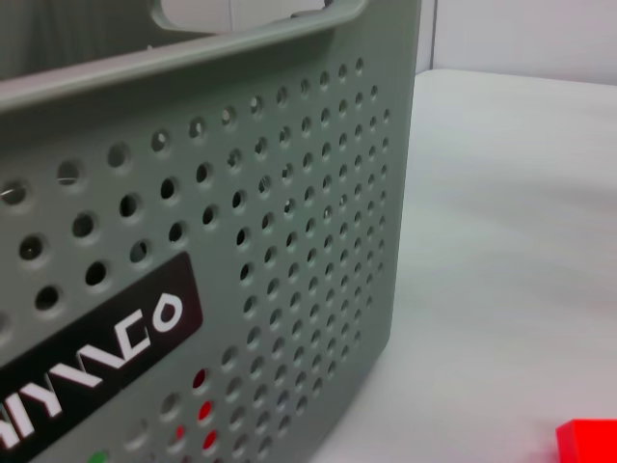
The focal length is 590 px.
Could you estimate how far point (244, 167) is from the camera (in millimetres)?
141

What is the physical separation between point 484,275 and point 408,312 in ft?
0.195

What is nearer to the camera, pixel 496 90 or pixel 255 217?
pixel 255 217

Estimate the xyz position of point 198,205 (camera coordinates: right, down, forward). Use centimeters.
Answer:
(-2.3, -0.7, 13.0)

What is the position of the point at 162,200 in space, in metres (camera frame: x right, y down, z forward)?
(-0.029, -0.007, 0.121)

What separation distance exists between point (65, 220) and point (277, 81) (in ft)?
0.208

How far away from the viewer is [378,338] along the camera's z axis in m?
0.256

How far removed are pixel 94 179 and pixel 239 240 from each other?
0.049 metres

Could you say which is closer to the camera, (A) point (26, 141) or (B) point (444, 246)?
(A) point (26, 141)

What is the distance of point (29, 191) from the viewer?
97mm

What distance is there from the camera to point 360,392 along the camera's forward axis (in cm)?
25.7

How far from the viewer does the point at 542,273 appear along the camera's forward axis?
33.8 cm

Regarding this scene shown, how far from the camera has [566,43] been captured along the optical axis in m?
0.711

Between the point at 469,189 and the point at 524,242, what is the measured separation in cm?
8.5

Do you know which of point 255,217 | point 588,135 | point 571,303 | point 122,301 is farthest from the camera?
point 588,135

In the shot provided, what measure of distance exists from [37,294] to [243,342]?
2.59 inches

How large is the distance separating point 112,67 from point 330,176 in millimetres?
89

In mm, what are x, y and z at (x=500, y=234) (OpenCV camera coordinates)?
(128, -1, 381)

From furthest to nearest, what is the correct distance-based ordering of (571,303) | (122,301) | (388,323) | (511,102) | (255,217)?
(511,102) > (571,303) > (388,323) > (255,217) > (122,301)

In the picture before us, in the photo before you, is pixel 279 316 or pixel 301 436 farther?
pixel 301 436

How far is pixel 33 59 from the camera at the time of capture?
1.112ft

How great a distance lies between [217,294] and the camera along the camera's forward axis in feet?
0.472

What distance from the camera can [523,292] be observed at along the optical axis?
12.68 inches
